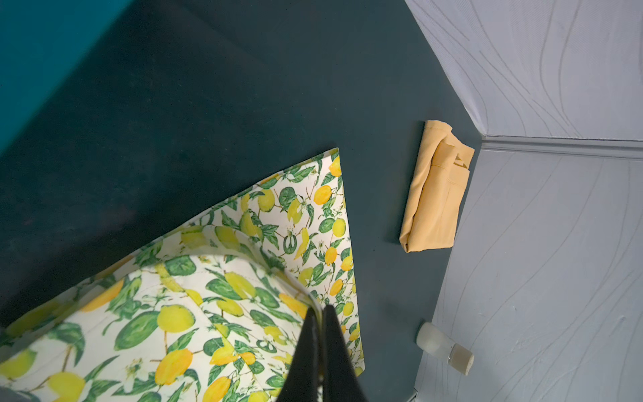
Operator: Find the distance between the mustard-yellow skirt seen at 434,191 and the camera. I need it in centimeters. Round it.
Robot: 38 centimeters.
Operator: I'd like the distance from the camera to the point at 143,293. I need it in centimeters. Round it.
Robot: 15 centimeters.
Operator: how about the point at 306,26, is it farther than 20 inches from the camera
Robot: No.
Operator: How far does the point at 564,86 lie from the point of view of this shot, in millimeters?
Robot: 363 millimeters.
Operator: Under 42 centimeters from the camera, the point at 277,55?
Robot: Yes.
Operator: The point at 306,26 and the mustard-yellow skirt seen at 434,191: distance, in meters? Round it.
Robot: 0.30 meters.
